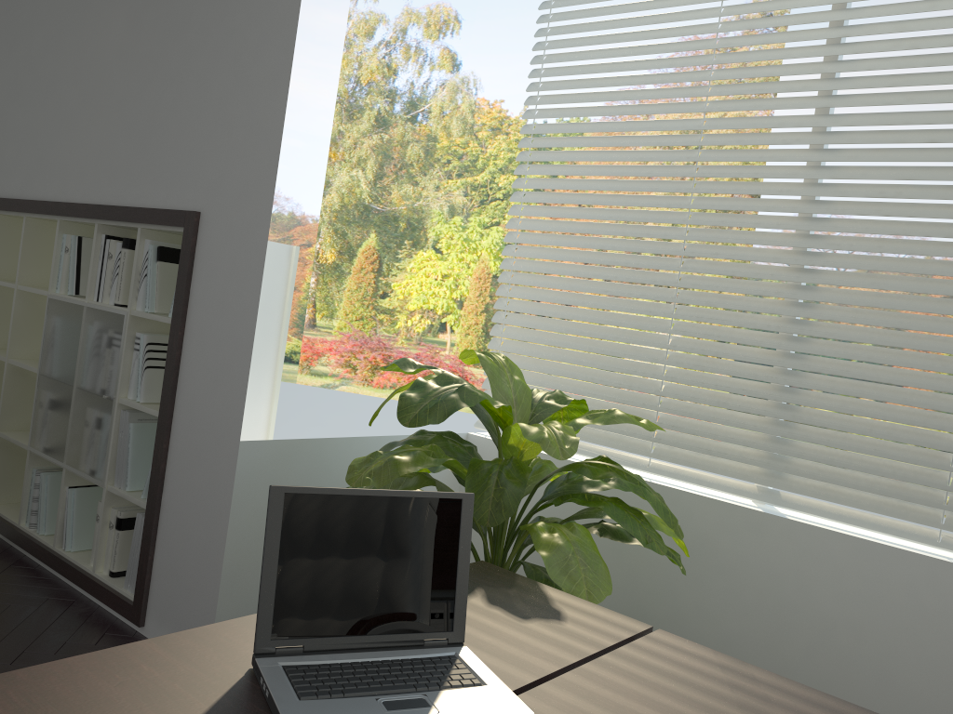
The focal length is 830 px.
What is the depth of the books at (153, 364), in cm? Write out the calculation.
Endpoints: (151, 334), (151, 403)
Physical size ~ 27.1 cm
Size in pixels = 403 - 334 = 69 px
Depth = focal length * physical size / size in pixels = 830 * 27.1 / 69 = 326.0 cm
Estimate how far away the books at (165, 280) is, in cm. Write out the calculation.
Endpoints: (168, 246), (160, 314)
Physical size ~ 26.3 cm
Size in pixels = sqrt((168 - 160)**2 + (314 - 246)**2) = 68 px
Depth = focal length * physical size / size in pixels = 830 * 26.3 / 68 = 321.0 cm
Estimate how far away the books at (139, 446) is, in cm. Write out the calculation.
Endpoints: (140, 413), (132, 492)
Physical size ~ 31.0 cm
Size in pixels = sqrt((140 - 132)**2 + (492 - 413)**2) = 79 px
Depth = focal length * physical size / size in pixels = 830 * 31.0 / 79 = 325.7 cm
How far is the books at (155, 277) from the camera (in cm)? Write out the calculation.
Endpoints: (163, 242), (152, 313)
Physical size ~ 27.9 cm
Size in pixels = sqrt((163 - 152)**2 + (313 - 242)**2) = 72 px
Depth = focal length * physical size / size in pixels = 830 * 27.9 / 72 = 321.6 cm
